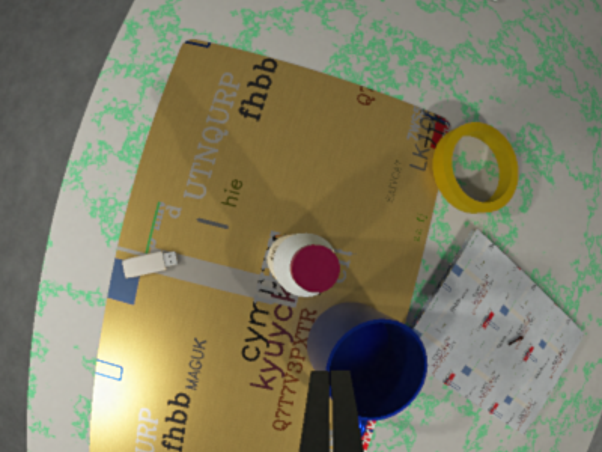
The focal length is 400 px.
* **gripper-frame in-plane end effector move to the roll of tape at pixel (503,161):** Right by 7.7 inches, then up by 0.4 inches.
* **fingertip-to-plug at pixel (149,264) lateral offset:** Left by 6.4 inches.
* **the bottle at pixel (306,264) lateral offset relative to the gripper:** Left by 0.5 inches.
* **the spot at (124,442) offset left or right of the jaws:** Left by 8.3 inches.
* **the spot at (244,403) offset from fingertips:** Left by 3.2 inches, then down by 7.7 inches, then forward by 6.5 inches.
